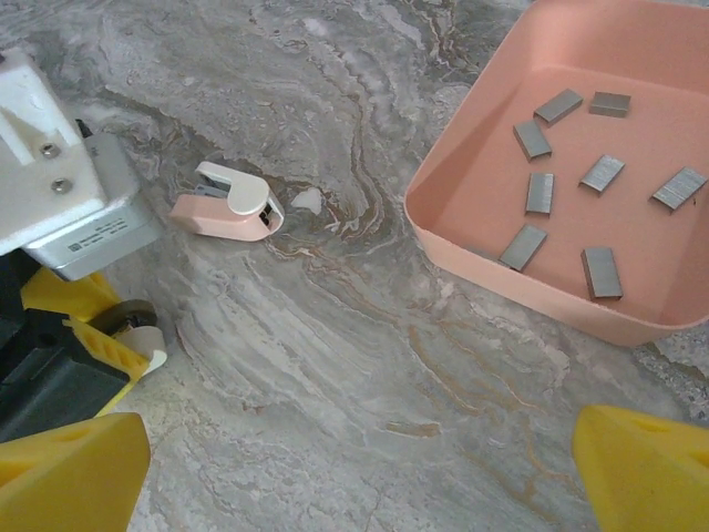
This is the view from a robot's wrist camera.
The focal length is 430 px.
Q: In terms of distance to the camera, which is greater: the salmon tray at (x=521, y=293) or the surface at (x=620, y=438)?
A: the salmon tray at (x=521, y=293)
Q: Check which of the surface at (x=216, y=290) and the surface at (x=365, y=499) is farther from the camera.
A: the surface at (x=216, y=290)
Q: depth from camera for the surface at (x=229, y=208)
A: 9.8 inches
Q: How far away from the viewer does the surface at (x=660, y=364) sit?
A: 7.4 inches
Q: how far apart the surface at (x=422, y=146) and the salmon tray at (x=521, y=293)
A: 4.8 inches
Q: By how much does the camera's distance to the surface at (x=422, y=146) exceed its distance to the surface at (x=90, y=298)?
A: 2.1 inches
